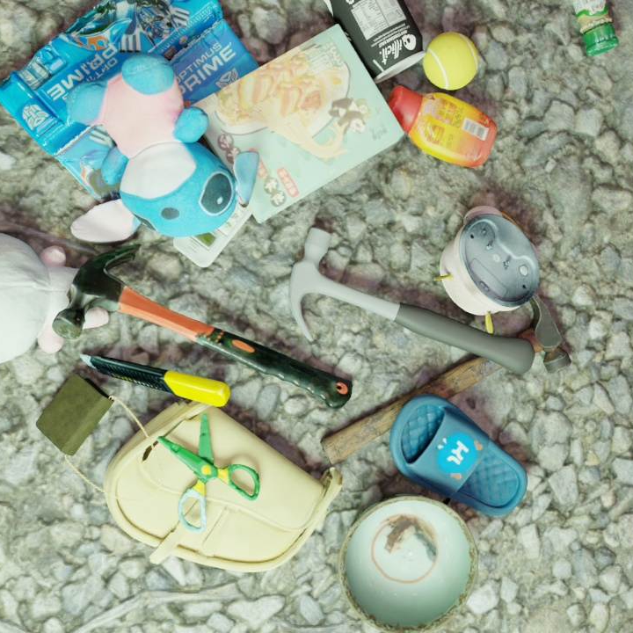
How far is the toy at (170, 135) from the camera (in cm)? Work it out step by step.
Endpoints: (67, 96), (248, 200)
Actual size ≈ 21.6 cm
Size in the image = √((248 − 67)² + (200 − 96)²) = 209 px
Focal length ≈ 810 px
Depth = focal length × actual size / size in the image = 810 × 21.6 / 209 = 83.7 cm
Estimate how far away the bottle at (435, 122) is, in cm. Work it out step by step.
Endpoints: (387, 102), (492, 147)
Actual size ≈ 13.6 cm
Size in the image = √((492 − 387)² + (147 − 102)²) = 114 px
Depth = focal length × actual size / size in the image = 810 × 13.6 / 114 = 96.6 cm
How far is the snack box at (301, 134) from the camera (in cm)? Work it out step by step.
Endpoints: (215, 153), (364, 65)
Actual size ≈ 19.4 cm
Size in the image = √((364 − 215)² + (153 − 65)²) = 173 px
Depth = focal length × actual size / size in the image = 810 × 19.4 / 173 = 90.8 cm
